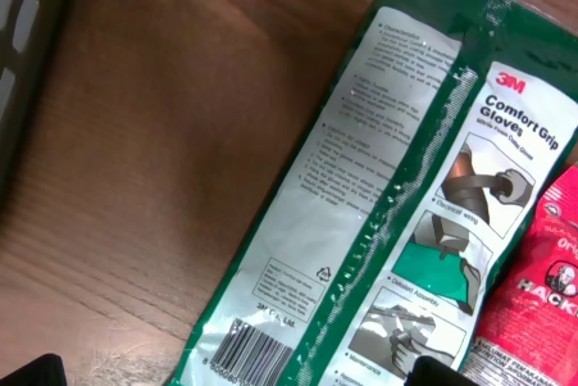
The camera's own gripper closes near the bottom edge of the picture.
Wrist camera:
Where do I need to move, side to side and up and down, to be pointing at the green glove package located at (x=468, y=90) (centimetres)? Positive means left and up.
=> (-12.9, 4.4)
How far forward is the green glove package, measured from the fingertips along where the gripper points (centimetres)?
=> 16.4
